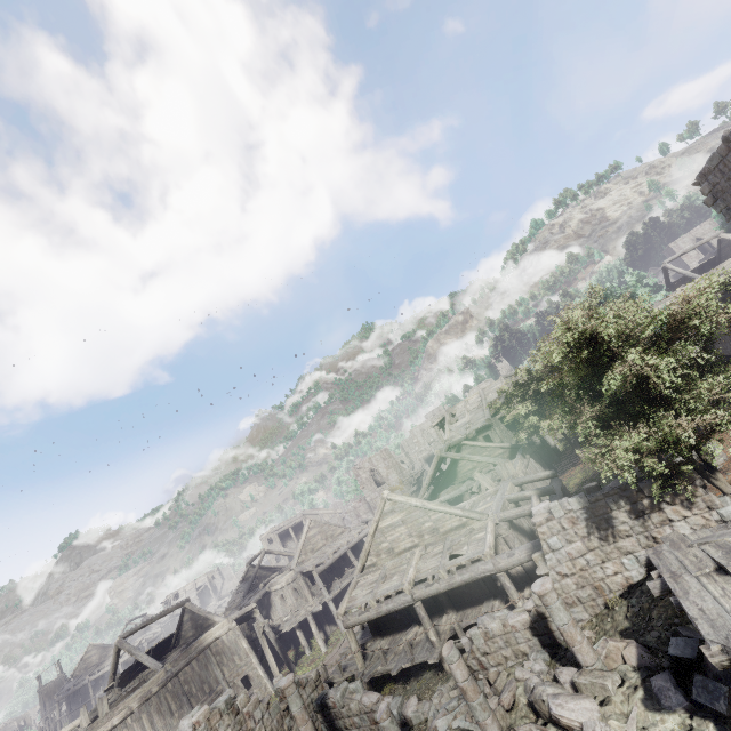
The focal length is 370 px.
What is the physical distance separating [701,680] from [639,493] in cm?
456

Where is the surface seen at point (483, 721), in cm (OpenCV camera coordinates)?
(329, 989, 1016)

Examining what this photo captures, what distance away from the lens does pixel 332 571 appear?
115 ft

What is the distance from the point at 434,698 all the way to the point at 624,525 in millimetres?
9618

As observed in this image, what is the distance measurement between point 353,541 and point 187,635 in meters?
15.4

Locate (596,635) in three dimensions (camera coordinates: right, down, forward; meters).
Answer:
(6.77, 7.91, 10.70)

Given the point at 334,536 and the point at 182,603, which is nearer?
the point at 182,603

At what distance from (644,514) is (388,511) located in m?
11.7

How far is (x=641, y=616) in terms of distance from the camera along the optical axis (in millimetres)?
9648

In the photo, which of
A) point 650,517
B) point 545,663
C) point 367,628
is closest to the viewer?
point 650,517

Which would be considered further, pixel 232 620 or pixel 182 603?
pixel 182 603

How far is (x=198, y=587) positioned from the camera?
79000mm

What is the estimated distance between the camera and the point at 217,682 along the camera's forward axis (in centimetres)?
2400

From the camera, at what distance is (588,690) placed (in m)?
8.80

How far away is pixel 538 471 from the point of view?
1049 inches

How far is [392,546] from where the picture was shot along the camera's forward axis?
1961 cm

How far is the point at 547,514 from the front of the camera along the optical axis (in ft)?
40.2

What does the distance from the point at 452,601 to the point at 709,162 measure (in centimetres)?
2093

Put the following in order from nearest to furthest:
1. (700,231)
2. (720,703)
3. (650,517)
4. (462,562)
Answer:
(720,703) → (650,517) → (462,562) → (700,231)

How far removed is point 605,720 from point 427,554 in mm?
10364

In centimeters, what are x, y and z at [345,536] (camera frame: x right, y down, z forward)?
(-206, 1758, 3762)

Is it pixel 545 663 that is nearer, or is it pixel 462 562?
pixel 545 663

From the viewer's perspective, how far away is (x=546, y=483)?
2622 cm
